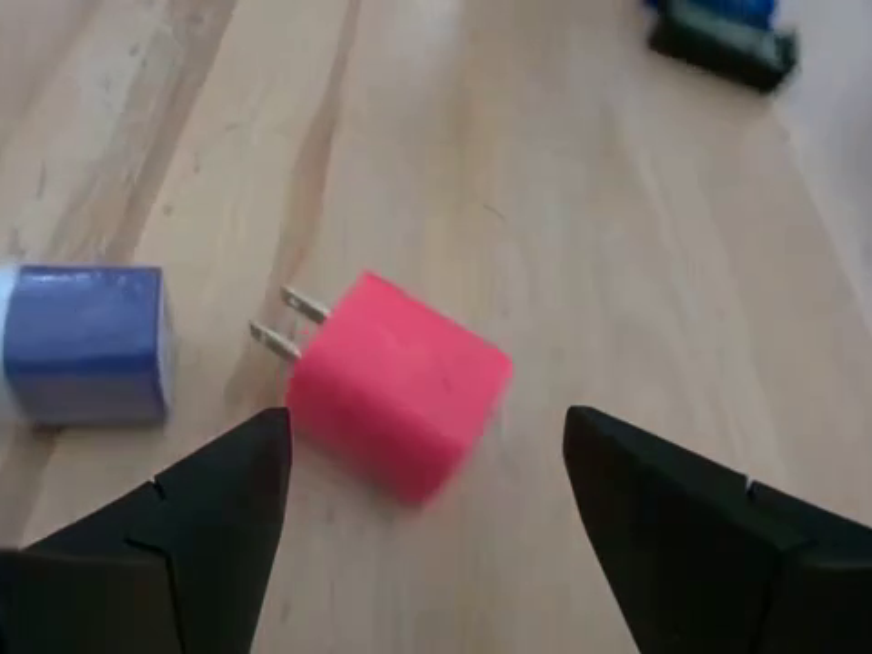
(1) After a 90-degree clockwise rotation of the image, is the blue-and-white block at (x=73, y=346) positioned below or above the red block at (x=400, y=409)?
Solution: Above
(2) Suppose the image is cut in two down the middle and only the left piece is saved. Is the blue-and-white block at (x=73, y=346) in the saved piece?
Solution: Yes
